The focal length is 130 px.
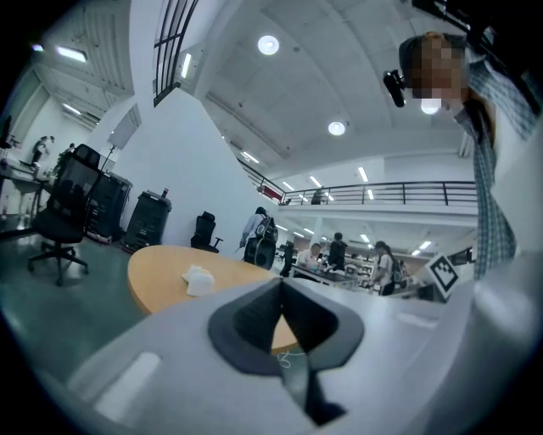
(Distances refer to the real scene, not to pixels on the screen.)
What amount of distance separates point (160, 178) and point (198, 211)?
0.973 metres

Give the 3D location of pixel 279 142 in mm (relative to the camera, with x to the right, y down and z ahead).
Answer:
(223, -3217, 5094)

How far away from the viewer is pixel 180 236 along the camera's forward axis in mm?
2172

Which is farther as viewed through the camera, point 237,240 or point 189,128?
point 237,240

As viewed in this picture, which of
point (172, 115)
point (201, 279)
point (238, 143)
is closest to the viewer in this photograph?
point (201, 279)

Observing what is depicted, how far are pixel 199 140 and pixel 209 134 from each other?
0.882 feet

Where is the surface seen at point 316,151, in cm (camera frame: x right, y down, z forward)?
(162.5, -248.1, 446.4)

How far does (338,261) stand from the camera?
2.180 metres

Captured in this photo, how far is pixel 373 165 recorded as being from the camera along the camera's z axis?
390.4 centimetres

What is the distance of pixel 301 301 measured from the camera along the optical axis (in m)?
0.078

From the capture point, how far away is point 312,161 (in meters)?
4.577

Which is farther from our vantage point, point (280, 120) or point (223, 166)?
point (280, 120)

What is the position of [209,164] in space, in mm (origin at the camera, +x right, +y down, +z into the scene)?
(-1391, -1126, 2486)

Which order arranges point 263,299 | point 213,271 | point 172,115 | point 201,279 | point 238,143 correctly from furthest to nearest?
point 238,143 > point 172,115 > point 213,271 > point 201,279 > point 263,299

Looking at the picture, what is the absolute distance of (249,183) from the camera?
3.243 metres

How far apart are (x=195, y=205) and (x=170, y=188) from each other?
0.598 metres

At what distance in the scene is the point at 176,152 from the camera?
6.506 ft

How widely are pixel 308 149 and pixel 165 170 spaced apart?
15.883 feet

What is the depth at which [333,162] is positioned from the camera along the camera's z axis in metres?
3.972

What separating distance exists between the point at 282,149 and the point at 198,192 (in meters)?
4.448

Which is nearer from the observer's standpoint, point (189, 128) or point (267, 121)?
point (189, 128)

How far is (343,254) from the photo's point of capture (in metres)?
2.227

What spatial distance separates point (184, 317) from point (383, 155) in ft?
15.088
